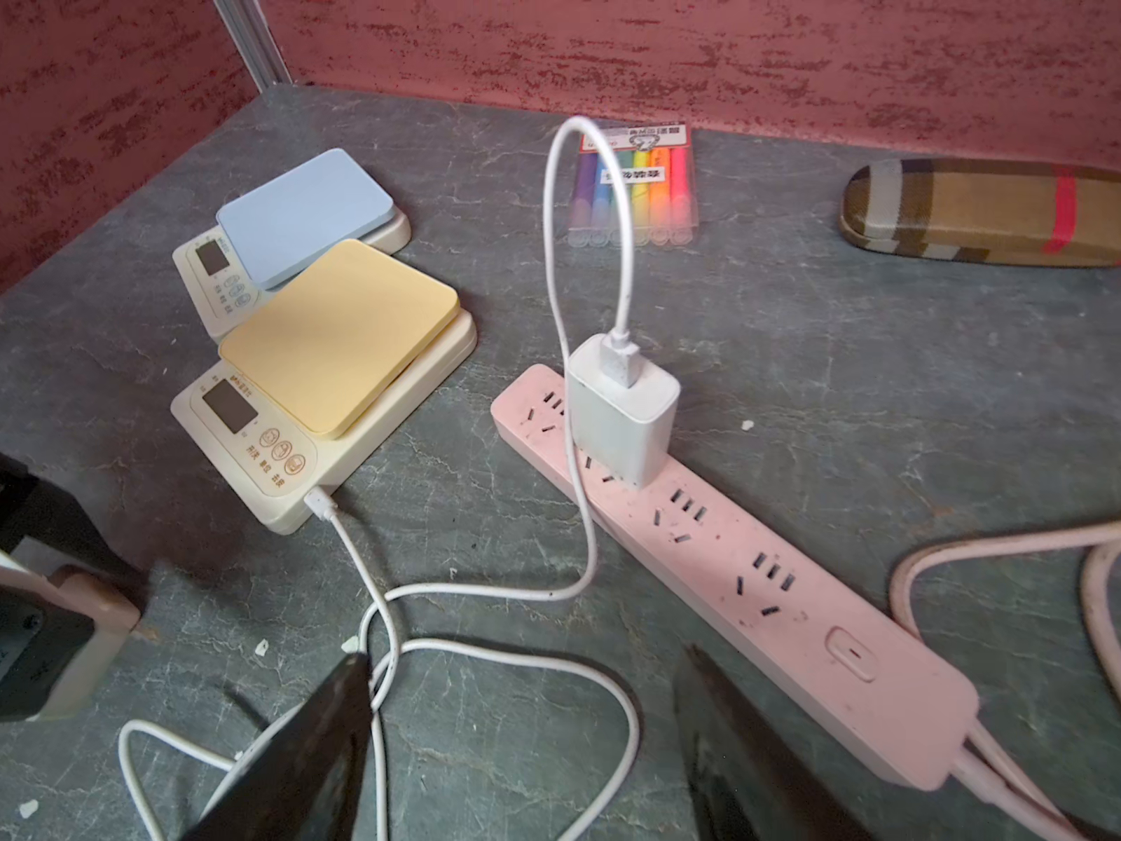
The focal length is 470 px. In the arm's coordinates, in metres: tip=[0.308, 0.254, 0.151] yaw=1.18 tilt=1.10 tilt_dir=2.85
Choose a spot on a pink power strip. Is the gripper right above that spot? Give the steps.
Pink power strip: at (761, 553)
Where the gripper would land: (574, 735)
Error right in the image ≈ 0.087 m
Error up in the image ≈ 0.061 m
Image right, in the arm's axes = (cos(yaw), sin(yaw)) = (cos(1.18), sin(1.18)) = (0.381, 0.925)
Image up, in the arm's axes = (-sin(yaw), cos(yaw)) = (-0.925, 0.381)
Move = error right × image right + error up × image up = 0.087 × (0.381, 0.925) + 0.061 × (-0.925, 0.381) = (-0.023, 0.104) m
New position = tip + move = (0.308, 0.254) + (-0.023, 0.104) = (0.285, 0.358) m
Length of the move = √((-0.023)² + 0.104²) = 0.107 m
Lined up (within 0.02 m)? 0.107 ≥ 0.02, so no
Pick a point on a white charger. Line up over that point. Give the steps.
White charger: at (623, 415)
Where the gripper would land: (574, 735)
Error right in the image ≈ 0.032 m
Error up in the image ≈ 0.094 m
Image right, in the arm's axes = (cos(yaw), sin(yaw)) = (cos(1.18), sin(1.18)) = (0.381, 0.925)
Image up, in the arm's axes = (-sin(yaw), cos(yaw)) = (-0.925, 0.381)
Move = error right × image right + error up × image up = 0.032 × (0.381, 0.925) + 0.094 × (-0.925, 0.381) = (-0.075, 0.065) m
New position = tip + move = (0.308, 0.254) + (-0.075, 0.065) = (0.233, 0.319) m
Length of the move = √((-0.075)² + 0.065²) = 0.099 m
Lined up before the move (within 0.02 m)? 0.099 ≥ 0.02, so no
